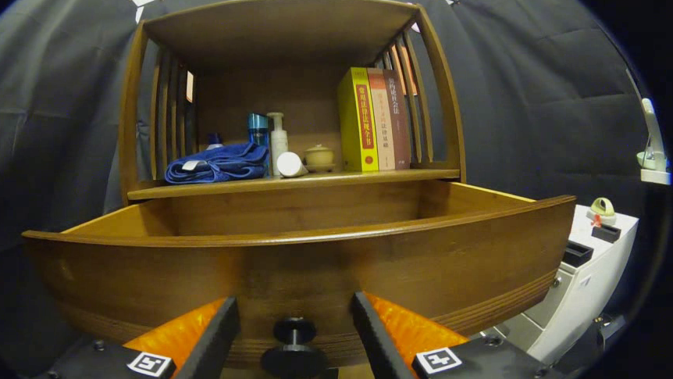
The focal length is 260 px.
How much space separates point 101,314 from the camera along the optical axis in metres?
0.117

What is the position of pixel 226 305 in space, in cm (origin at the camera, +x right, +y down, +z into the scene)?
(-5.8, 7.4, 11.8)

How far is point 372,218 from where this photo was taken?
48.5 cm

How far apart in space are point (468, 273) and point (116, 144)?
3.844 ft

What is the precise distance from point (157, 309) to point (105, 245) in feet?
0.207

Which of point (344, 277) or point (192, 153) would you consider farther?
point (192, 153)

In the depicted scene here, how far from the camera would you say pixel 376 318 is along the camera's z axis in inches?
4.32

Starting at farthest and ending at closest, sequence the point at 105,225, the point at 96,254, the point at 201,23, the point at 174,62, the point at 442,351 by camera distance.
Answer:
the point at 174,62 > the point at 201,23 > the point at 105,225 > the point at 96,254 > the point at 442,351

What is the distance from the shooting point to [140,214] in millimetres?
308

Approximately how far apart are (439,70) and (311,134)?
42.1cm

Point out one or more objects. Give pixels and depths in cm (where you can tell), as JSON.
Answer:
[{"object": "wooden cabinet", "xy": [275, 24], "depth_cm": 43.5}, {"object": "small lidded pot", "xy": [319, 157], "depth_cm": 63.6}, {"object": "folded blue cloth", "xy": [217, 163], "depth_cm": 41.5}, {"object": "white pump bottle", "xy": [278, 134], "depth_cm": 65.0}, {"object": "pulled-out drawer", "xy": [299, 274], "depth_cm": 13.6}, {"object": "dark round knob", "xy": [293, 354]}]

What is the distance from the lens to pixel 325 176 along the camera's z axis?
15.17 inches

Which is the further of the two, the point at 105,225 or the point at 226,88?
the point at 226,88

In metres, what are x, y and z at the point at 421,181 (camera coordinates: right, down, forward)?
(0.165, -0.018, 0.477)

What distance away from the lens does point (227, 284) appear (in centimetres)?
13.0

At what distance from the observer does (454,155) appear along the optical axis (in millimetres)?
395

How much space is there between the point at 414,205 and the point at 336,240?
391 millimetres

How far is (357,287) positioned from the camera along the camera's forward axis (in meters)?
0.144
